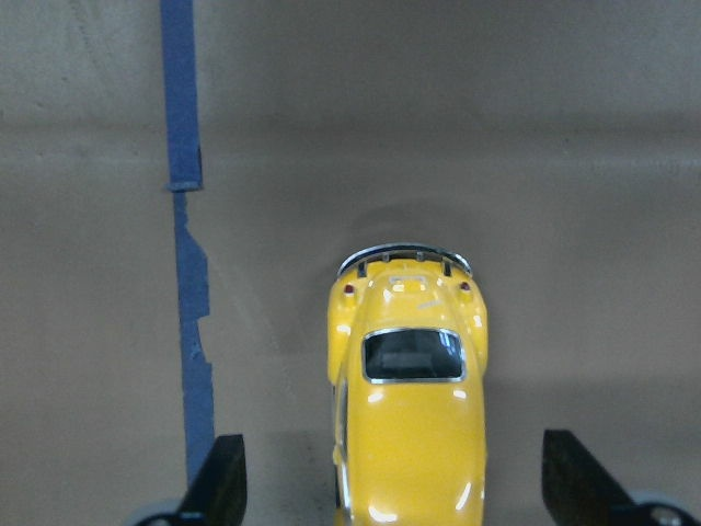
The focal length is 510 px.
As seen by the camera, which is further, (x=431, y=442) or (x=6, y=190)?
(x=6, y=190)

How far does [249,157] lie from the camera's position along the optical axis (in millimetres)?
164

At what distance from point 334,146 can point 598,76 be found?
8.6cm

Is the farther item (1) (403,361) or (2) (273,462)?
(2) (273,462)

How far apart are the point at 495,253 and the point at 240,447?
0.325 feet

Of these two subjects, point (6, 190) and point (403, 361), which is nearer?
point (403, 361)

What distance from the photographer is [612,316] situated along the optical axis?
0.170 m

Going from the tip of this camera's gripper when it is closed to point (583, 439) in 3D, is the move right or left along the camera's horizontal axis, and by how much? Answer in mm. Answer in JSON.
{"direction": "right", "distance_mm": 68}

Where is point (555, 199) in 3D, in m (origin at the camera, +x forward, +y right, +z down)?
(0.165, 0.066, -0.020)

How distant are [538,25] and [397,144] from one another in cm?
5.7

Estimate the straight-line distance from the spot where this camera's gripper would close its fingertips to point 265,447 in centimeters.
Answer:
4.5

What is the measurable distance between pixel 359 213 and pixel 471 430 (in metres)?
0.075

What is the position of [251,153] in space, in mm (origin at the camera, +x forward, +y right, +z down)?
(164, -33, -35)

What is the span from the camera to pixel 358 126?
163mm

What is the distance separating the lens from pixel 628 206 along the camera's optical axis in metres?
0.165

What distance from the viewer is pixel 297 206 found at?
0.166 meters

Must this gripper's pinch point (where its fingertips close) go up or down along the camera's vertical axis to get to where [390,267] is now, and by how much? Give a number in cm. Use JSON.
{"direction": "up", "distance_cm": 5.6}

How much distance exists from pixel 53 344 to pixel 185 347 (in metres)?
0.045

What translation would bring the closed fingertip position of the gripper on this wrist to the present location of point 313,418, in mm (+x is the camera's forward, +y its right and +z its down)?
(14, -25, -5)

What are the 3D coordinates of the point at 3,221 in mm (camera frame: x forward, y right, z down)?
(166, -114, -14)

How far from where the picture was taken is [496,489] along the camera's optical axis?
0.177 m

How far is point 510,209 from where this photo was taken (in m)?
0.166

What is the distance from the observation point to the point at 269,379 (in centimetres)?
17.3

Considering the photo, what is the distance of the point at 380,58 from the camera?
160mm

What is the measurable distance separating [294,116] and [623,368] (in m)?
0.138
